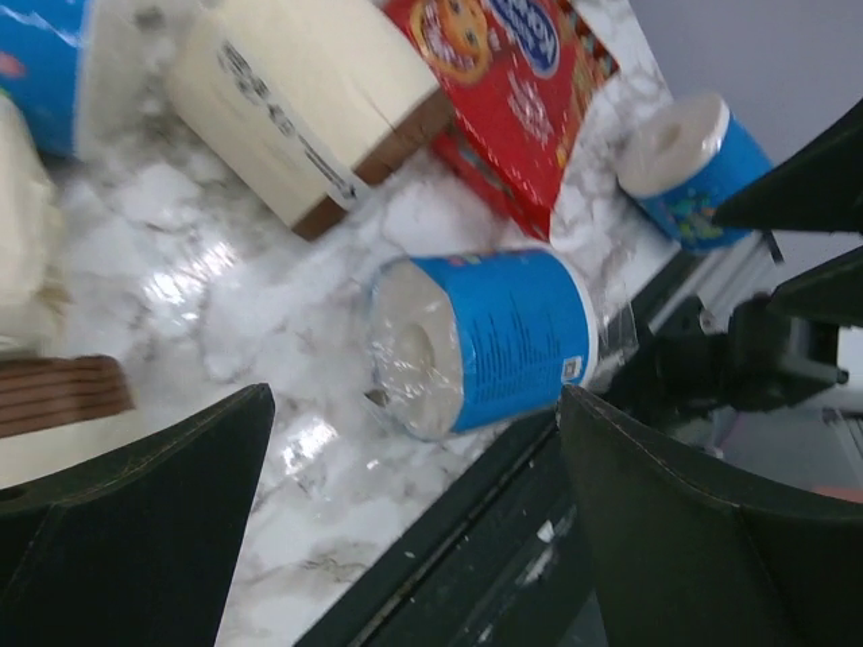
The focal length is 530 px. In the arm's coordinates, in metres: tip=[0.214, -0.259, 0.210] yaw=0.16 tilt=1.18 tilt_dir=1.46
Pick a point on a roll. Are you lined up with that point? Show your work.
Roll: at (691, 155)
Spot straight below the gripper: (245, 422)
Gap right in the picture: about 0.340 m
Gap up in the picture: about 0.235 m
Picture right, in the arm's axes = (cos(yaw), sin(yaw)) = (cos(0.16), sin(0.16)) = (0.987, 0.159)
Picture up, in the arm's axes = (-sin(yaw), cos(yaw)) = (-0.159, 0.987)
Move = gap right * picture right + gap up * picture up = 0.340 * (0.987, 0.159) + 0.235 * (-0.159, 0.987) = (0.298, 0.286) m
New position = tip + move = (0.214, -0.259) + (0.298, 0.286) = (0.512, 0.027) m
Distance to move = sqrt(0.298^2 + 0.286^2) = 0.413 m
Lined up (within 0.02 m)? 0.413 >= 0.02, so no
